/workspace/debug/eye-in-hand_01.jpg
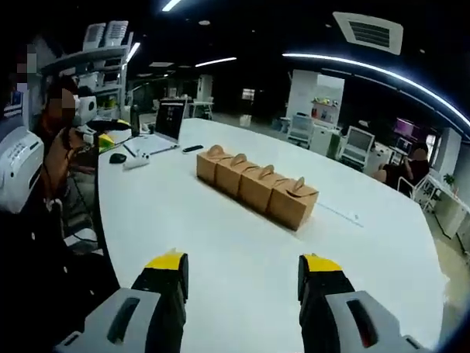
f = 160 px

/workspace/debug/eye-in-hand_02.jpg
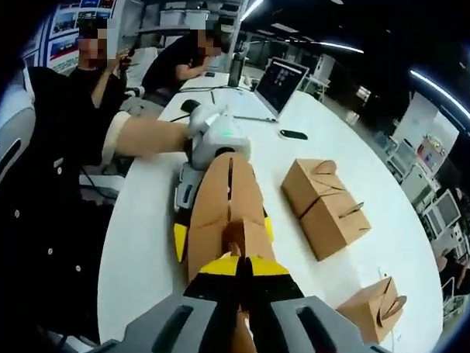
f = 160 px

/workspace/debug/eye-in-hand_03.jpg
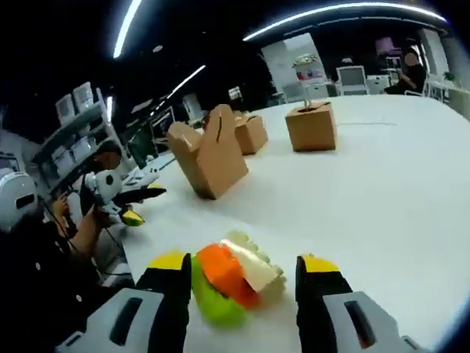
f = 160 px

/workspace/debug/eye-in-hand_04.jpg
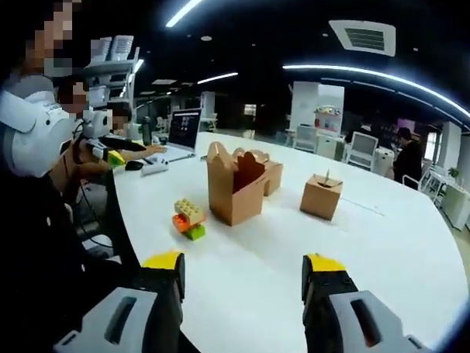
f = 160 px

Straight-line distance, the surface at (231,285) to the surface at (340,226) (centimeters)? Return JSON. {"result_cm": 30.6}
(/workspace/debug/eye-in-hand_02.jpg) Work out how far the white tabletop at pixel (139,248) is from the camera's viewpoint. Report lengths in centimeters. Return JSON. {"result_cm": 21.3}
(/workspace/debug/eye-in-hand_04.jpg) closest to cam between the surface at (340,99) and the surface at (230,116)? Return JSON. {"result": "surface at (340,99)"}
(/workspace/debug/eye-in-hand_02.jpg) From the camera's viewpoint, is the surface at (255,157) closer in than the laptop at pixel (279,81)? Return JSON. {"result": true}
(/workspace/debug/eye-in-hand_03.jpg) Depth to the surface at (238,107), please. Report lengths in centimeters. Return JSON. {"result_cm": 522.4}
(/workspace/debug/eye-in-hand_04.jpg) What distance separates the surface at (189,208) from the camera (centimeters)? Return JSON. {"result_cm": 30.5}
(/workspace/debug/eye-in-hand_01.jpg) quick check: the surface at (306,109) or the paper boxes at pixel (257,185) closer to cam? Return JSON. {"result": "paper boxes at pixel (257,185)"}
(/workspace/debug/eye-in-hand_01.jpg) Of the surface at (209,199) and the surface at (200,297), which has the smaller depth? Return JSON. {"result": "surface at (200,297)"}
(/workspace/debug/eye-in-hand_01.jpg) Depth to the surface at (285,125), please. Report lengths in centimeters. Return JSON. {"result_cm": 368.1}
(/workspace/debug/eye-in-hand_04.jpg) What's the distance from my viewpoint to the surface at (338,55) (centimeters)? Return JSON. {"result_cm": 216.0}
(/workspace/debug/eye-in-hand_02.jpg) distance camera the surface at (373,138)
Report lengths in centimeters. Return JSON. {"result_cm": 344.1}
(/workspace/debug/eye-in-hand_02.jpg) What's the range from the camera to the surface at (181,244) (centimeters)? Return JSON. {"result_cm": 17.9}
